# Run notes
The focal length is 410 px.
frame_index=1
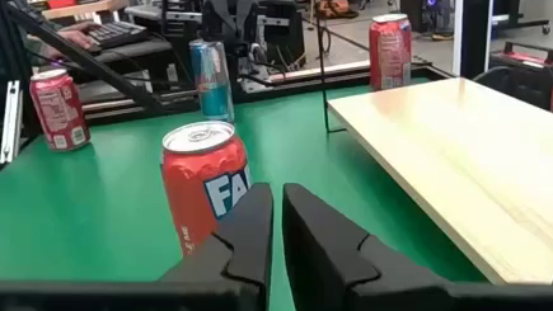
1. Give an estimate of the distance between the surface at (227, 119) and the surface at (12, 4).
406 mm
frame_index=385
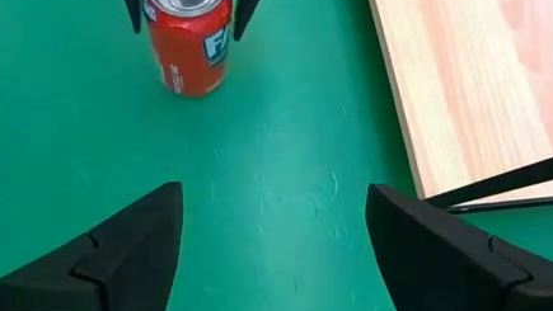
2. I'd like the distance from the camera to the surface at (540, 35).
415 mm
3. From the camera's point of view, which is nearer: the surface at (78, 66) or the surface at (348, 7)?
the surface at (78, 66)
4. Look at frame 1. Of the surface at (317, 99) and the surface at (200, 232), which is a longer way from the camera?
the surface at (317, 99)
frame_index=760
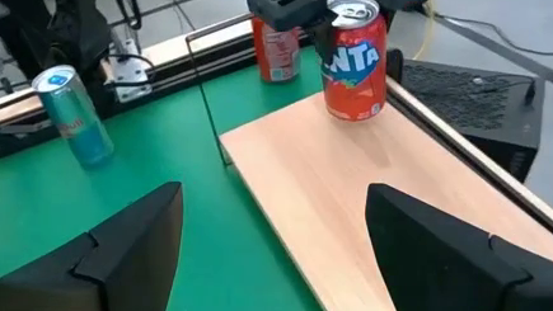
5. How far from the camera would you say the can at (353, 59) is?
397 mm
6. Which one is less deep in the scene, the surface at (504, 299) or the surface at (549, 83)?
the surface at (504, 299)
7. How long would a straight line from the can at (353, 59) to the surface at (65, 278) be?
372 mm
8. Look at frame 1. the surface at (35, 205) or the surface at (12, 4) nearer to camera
the surface at (35, 205)
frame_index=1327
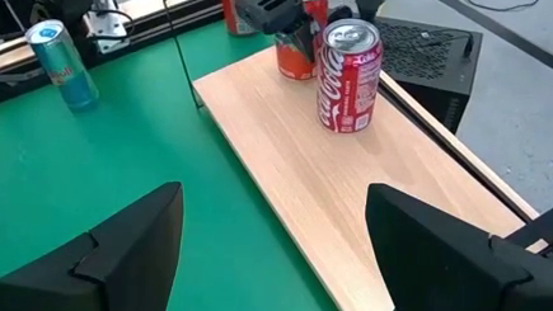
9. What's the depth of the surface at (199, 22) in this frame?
733 mm
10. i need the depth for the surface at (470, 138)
1601 mm
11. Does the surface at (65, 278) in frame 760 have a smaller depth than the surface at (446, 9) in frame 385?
yes
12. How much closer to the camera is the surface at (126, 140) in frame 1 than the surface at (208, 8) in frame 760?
2145 mm
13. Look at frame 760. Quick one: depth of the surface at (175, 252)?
101 mm
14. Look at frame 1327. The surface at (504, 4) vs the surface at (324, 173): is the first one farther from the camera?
yes
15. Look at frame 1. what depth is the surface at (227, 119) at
663 mm
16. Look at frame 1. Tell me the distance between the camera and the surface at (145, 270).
364 mm
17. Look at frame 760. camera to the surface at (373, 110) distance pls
460 mm
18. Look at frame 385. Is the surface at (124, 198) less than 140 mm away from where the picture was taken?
no
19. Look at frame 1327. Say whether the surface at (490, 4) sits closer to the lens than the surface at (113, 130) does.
no
